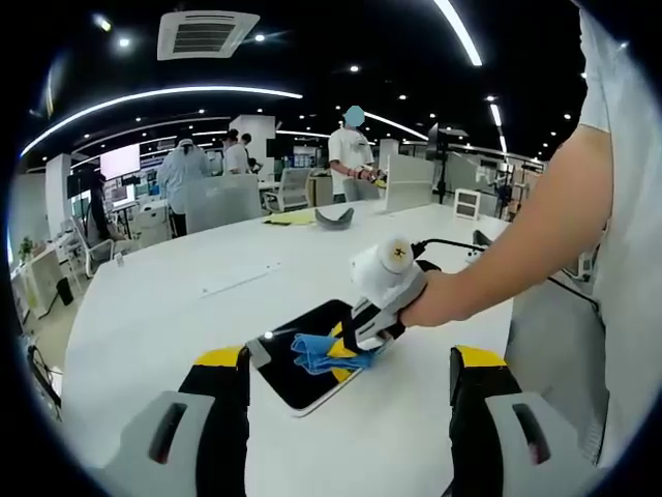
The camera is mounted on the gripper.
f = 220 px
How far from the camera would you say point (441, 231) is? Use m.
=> Around 1.01 m.
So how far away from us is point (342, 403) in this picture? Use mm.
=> Around 247 mm.
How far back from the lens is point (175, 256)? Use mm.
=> Around 647 mm.
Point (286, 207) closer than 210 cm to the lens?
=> No.
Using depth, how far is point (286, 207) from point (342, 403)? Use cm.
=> Around 277 cm.
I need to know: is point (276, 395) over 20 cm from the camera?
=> Yes.
